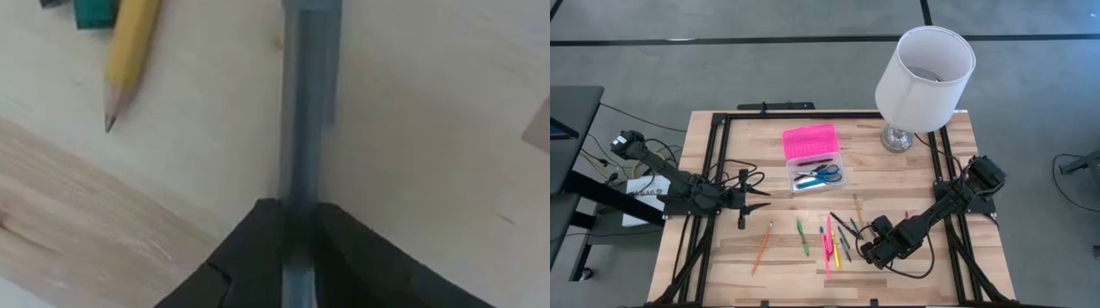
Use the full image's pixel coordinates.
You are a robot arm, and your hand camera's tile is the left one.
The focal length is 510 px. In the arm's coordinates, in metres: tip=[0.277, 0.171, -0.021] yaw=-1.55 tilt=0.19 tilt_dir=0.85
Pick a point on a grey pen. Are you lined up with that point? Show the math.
Grey pen: pixel (309, 37)
Going straight down, the gripper lands at: (297, 218)
Offset right in the picture ≈ 0.001 m
Offset up in the picture ≈ 0.038 m
Picture right, in the arm's axes = (cos(yaw), sin(yaw)) = (cos(-1.55), sin(-1.55)) = (0.021, -1.000)
Picture up, in the arm's axes = (-sin(yaw), cos(yaw)) = (1.000, 0.021)
Move = offset right · picture right + offset up · picture up = 0.001 · (0.021, -1.000) + 0.038 · (1.000, 0.021) = (0.038, 0.000) m
New position = tip + move = (0.277, 0.171) + (0.038, 0.000) = (0.315, 0.171) m
Distance to move = √(0.038² + 0.000²) = 0.038 m
Lined up (within 0.02 m)? 0.038 ≥ 0.02, so no
